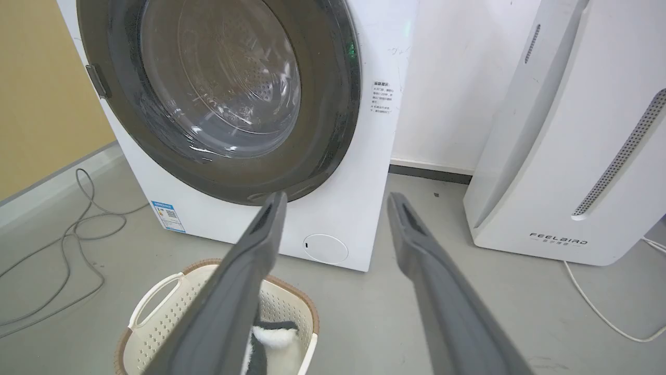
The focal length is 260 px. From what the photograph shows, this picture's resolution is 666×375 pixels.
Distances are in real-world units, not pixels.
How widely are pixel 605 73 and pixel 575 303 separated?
540 mm

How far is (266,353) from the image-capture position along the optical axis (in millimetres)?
459

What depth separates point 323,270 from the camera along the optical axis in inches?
26.87

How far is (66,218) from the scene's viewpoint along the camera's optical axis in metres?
0.825

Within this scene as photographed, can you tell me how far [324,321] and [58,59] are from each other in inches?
48.37

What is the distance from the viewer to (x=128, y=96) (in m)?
0.462

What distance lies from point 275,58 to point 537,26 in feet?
1.844

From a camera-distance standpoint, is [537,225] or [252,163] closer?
[252,163]

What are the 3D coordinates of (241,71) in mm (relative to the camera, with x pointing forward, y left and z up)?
(460, 163, 205)

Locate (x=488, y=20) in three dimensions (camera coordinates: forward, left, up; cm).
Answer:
(69.2, -43.4, 45.8)

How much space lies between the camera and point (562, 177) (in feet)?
1.765

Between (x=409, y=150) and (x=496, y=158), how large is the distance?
1.110 feet

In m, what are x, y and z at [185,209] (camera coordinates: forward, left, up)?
(0.662, 0.382, -0.064)

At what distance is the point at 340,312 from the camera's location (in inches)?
23.44

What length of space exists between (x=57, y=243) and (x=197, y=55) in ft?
2.550

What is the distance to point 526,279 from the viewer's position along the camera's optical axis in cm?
66.6

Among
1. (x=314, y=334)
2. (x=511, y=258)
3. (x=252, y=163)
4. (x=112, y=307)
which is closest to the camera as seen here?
(x=314, y=334)

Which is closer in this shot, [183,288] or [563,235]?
[183,288]

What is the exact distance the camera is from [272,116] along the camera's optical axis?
488mm

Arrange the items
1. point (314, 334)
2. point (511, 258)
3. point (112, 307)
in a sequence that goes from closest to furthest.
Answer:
point (314, 334)
point (112, 307)
point (511, 258)

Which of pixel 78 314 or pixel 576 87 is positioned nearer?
pixel 576 87

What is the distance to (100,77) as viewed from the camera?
17.43 inches

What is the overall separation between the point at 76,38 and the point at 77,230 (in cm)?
64.0
